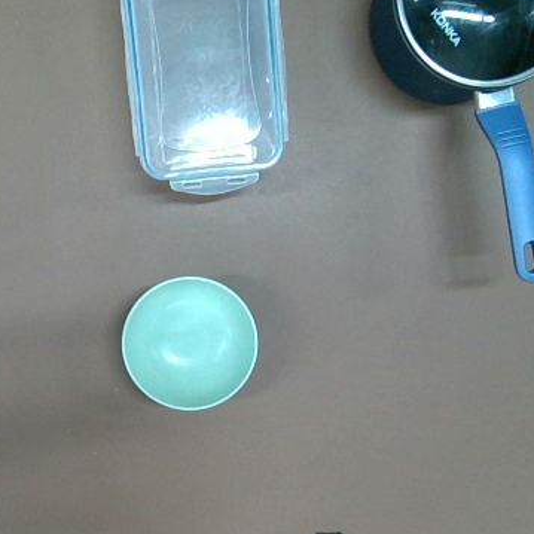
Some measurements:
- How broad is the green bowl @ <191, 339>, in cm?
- 14.1 centimeters
